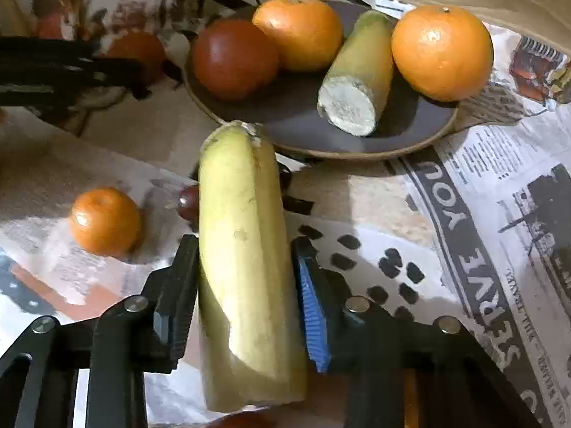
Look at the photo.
**i need the depth for the red tomato at pixel (234, 57)
[A] 15.8 cm
[B] 26.3 cm**
A

**Not the length, the width: how wide is the red tomato at pixel (234, 57)?
[A] 4.7 cm
[B] 2.4 cm**
A

**Checking: how far is the dark plate at pixel (302, 117) from my camera right now?
[A] 12.3 cm
[B] 8.6 cm
[C] 17.7 cm
[D] 25.5 cm**
C

